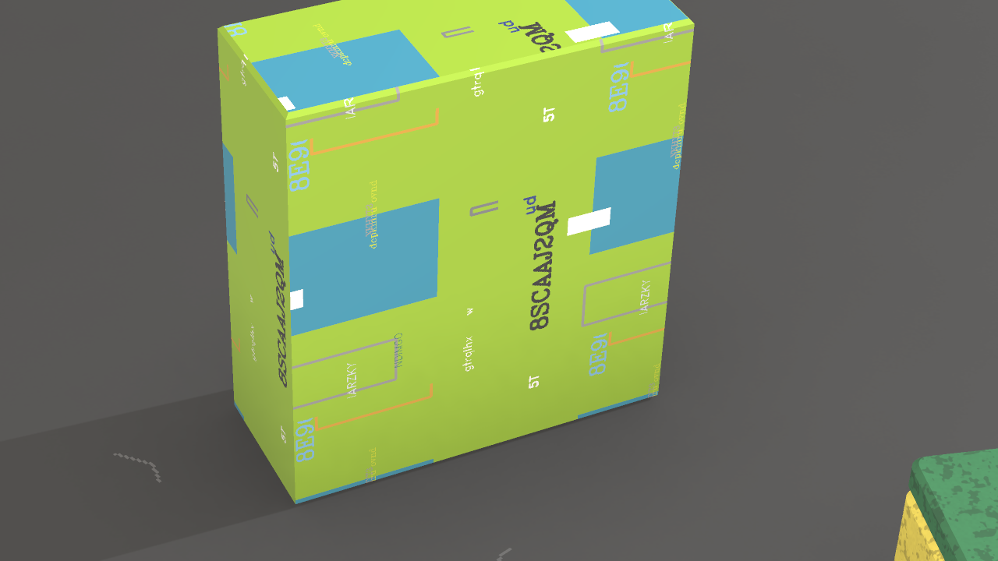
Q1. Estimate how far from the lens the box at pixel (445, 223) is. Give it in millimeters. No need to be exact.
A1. 406

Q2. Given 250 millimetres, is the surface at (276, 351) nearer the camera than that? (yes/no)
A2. No

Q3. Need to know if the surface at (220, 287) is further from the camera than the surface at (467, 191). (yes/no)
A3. Yes

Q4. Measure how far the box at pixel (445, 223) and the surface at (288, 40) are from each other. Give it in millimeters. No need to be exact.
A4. 42

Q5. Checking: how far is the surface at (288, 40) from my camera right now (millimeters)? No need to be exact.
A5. 395

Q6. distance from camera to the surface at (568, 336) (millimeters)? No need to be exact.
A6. 436

